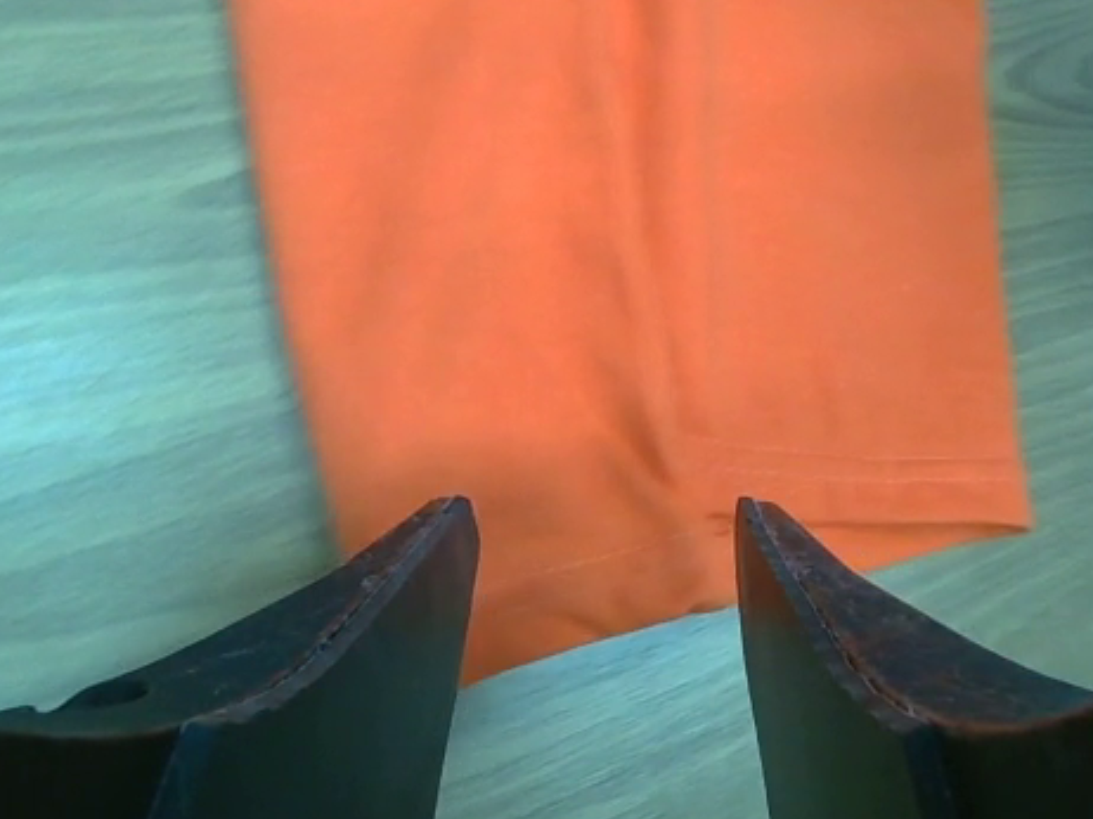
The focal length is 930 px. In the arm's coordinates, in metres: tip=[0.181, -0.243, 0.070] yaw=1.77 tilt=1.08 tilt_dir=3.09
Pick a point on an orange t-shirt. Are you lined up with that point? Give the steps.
Orange t-shirt: at (621, 138)
Spot straight below the gripper: (506, 526)
Gap right in the image ≈ 0.025 m
Gap up in the image ≈ 0.090 m
Image right, in the arm's axes = (cos(yaw), sin(yaw)) = (cos(1.77), sin(1.77)) = (-0.198, 0.980)
Image up, in the arm's axes = (-sin(yaw), cos(yaw)) = (-0.980, -0.198)
Move = gap right × image right + gap up × image up = 0.025 × (-0.198, 0.980) + 0.090 × (-0.980, -0.198) = (-0.093, 0.007) m
New position = tip + move = (0.181, -0.243) + (-0.093, 0.007) = (0.088, -0.236) m
Length of the move = √((-0.093)² + 0.007²) = 0.093 m
Lined up (within 0.02 m)? 0.093 ≥ 0.02, so no
